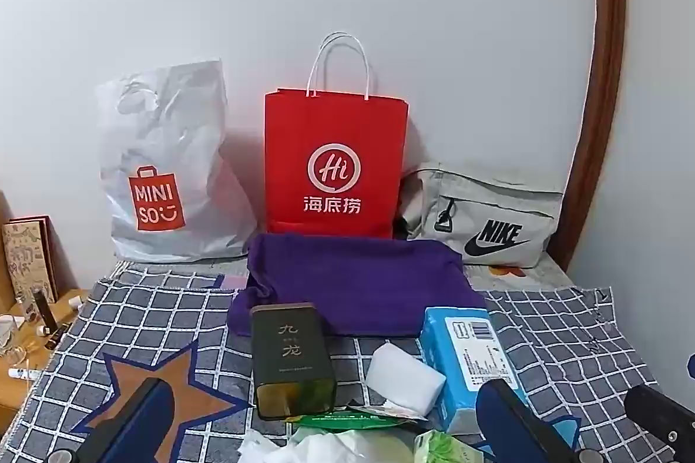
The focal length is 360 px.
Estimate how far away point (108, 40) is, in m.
0.491
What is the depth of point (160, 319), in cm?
46.9
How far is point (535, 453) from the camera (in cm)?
7.2
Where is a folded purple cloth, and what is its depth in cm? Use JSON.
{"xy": [355, 281], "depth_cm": 57.8}
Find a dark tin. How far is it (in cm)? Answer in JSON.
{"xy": [294, 361], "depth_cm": 35.1}
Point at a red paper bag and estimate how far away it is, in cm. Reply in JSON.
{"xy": [335, 163], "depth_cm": 56.6}
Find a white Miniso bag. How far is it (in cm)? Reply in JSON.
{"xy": [161, 176], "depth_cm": 46.6}
